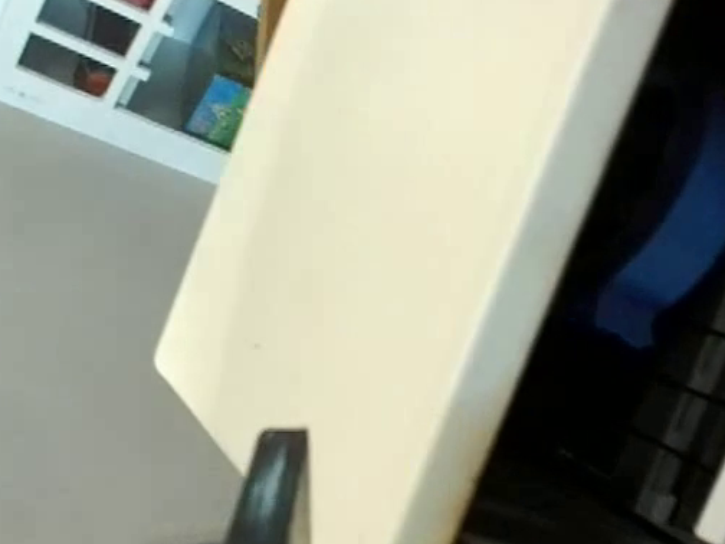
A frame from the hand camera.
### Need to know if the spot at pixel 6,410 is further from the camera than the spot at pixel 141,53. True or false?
False

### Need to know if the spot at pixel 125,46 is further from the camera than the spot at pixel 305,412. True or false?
True

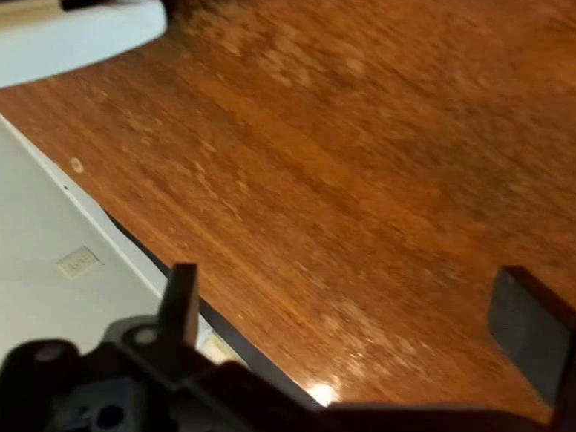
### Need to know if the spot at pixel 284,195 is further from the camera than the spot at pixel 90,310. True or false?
False

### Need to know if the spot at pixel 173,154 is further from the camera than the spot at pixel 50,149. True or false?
False

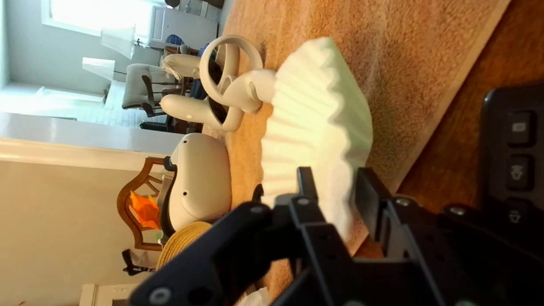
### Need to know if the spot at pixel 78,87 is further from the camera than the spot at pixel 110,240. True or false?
True

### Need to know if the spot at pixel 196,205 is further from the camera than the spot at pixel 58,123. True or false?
False

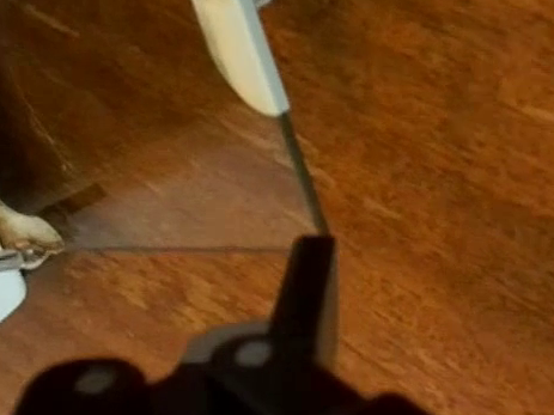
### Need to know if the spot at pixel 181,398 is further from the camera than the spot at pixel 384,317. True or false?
False

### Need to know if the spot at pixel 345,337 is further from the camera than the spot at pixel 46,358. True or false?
False

